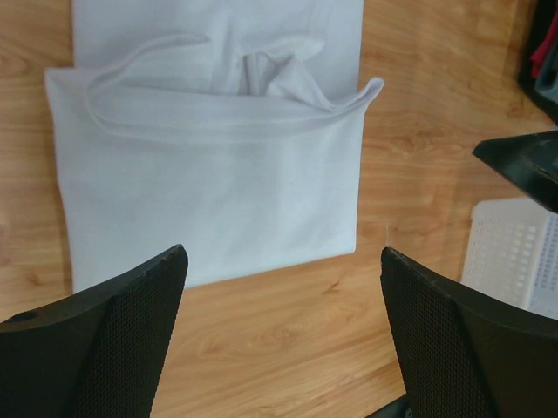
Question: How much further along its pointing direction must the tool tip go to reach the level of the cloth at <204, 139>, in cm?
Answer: 11.7

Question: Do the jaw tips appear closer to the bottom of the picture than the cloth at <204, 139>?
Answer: yes

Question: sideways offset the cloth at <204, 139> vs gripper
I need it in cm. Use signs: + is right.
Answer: -5.7

